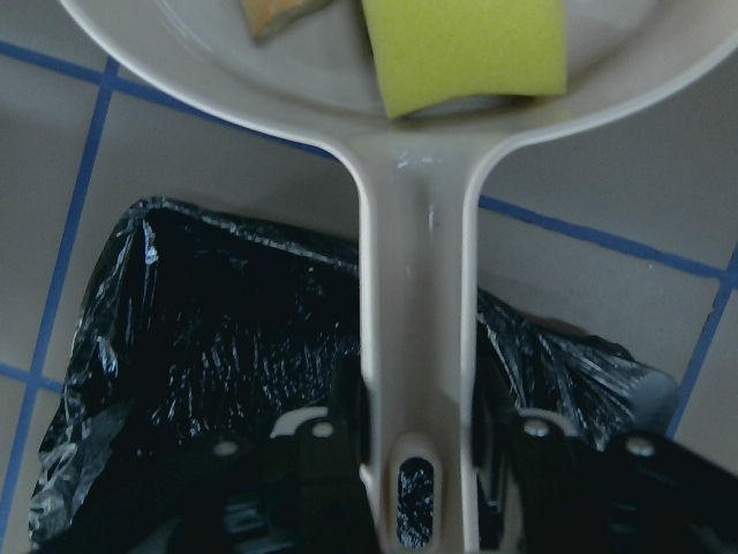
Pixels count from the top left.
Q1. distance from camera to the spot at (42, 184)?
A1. 407 millimetres, roughly.

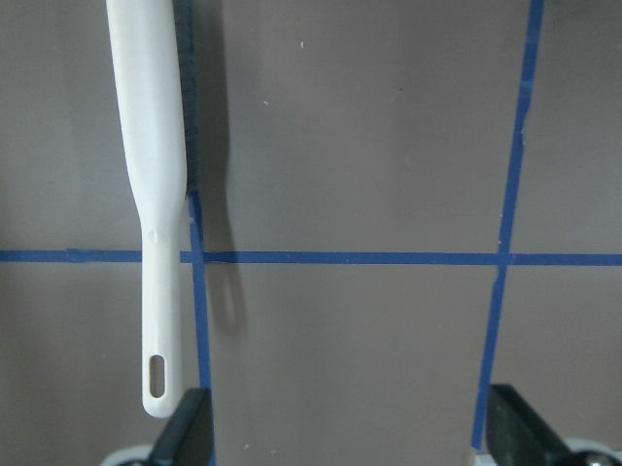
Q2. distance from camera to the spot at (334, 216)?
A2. 350 millimetres, roughly.

